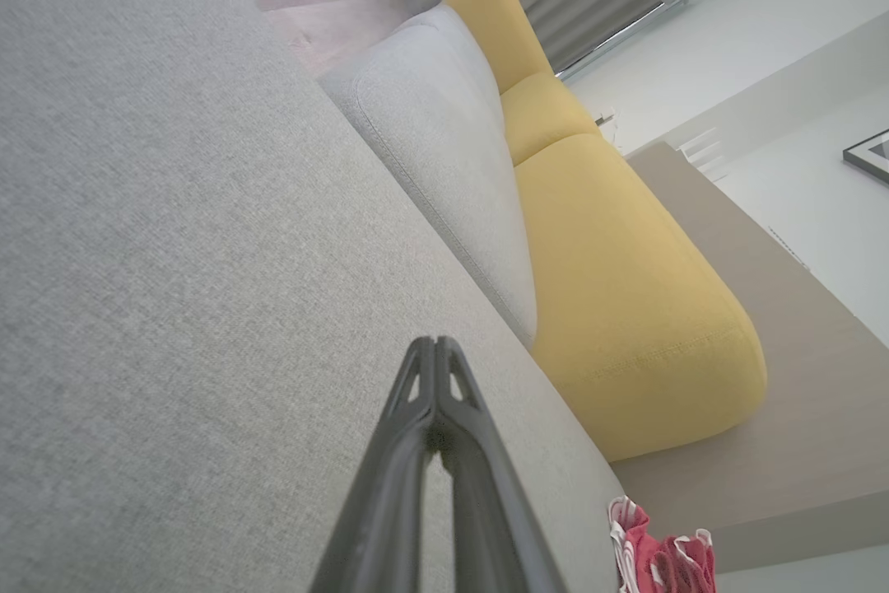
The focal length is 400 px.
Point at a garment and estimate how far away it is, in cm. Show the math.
Location: (658, 560)
Endpoints: (614, 544), (712, 544)
Size in pixels = 712 - 614 = 98 px
Real size ~ 10.1 cm
Depth = focal length * real size / size in pixels = 400 * 10.1 / 98 = 41.2 cm
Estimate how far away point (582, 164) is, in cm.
127.4
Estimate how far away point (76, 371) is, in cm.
11.9
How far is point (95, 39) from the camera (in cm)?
16.9
